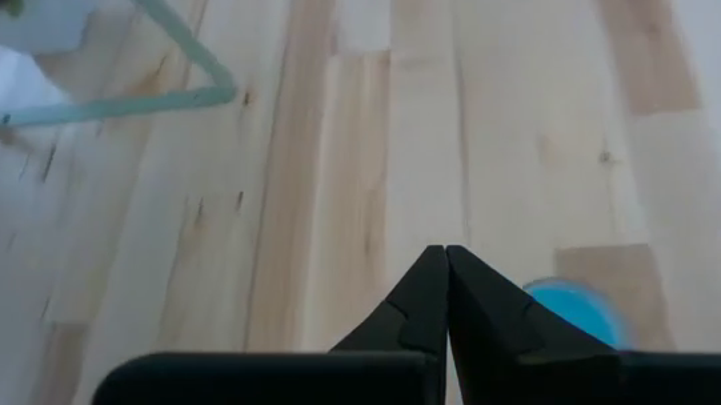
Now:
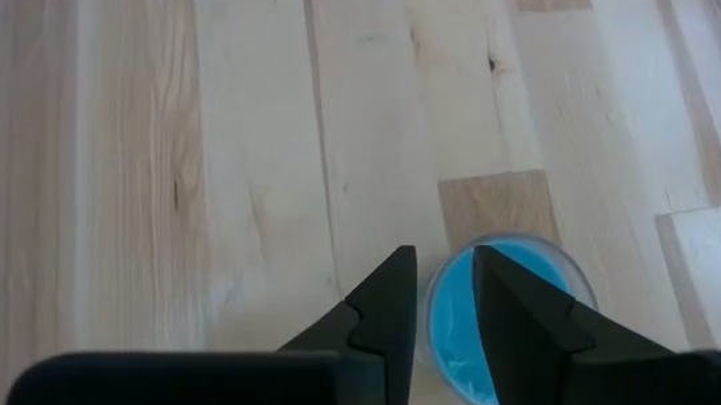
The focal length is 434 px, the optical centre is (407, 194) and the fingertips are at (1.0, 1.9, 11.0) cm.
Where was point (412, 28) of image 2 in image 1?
[539, 132]
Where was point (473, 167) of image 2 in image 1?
[585, 239]
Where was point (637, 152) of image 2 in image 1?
out of view
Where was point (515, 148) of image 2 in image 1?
[622, 225]
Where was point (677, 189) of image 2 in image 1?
out of view
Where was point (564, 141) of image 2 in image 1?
[671, 222]
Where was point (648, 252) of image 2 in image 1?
out of view
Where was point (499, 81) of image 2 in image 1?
[611, 173]
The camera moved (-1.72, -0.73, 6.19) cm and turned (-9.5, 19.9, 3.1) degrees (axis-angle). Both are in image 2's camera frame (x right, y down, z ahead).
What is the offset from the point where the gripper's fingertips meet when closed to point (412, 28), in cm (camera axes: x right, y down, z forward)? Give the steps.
In image 1: (539, 132)
Lens distortion: small
Without the rotation = (539, 132) rotated by (9.5, -19.9, -3.1) degrees = (381, 57)
Shift in x = 381 - 412 = -31 px
Pixels from centre = 381 - 407 = -26 px
Depth = (focal length * move right - pixels from centre * move ahead) / shift = (434 * (-1.72) - (-26) * 6.19) / (-31) = (-746.48 - (-160.94)) / (-31) = -585.54 / (-31) = 18.9 cm
Right of the camera = (x - centre x) * depth / focal length = (412 - 407) * 18.9 / 434 = 0.2 cm
Down from the camera = (y - centre y) * depth / focal length = (28 - 194) * 18.9 / 434 = -7.2 cm
Offset = (right, down, depth) - fingertips = (0.2, -7.2, 18.9) - (1.0, 1.9, 11.0) = (-0.8, -9.1, 7.9) cm
Between the fingers? no
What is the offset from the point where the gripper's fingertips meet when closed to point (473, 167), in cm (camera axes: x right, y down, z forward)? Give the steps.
In image 1: (585, 239)
Lens distortion: small
Without the rotation = (585, 239) rotated by (9.5, -19.9, -3.1) degrees = (425, 160)
Shift in x = 425 - 473 = -48 px
Pixels from centre = 425 - 407 = 18 px
Depth = (focal length * move right - pixels from centre * move ahead) / shift = (434 * (-1.72) - 18 * 6.19) / (-48) = (-746.48 - 111.42) / (-48) = -857.9 / (-48) = 17.9 cm
Right of the camera = (x - centre x) * depth / focal length = (473 - 407) * 17.9 / 434 = 2.7 cm
Down from the camera = (y - centre y) * depth / focal length = (167 - 194) * 17.9 / 434 = -1.1 cm
Offset = (right, down, depth) - fingertips = (2.7, -1.1, 17.9) - (1.0, 1.9, 11.0) = (1.7, -3.0, 6.9) cm
Between the fingers? no
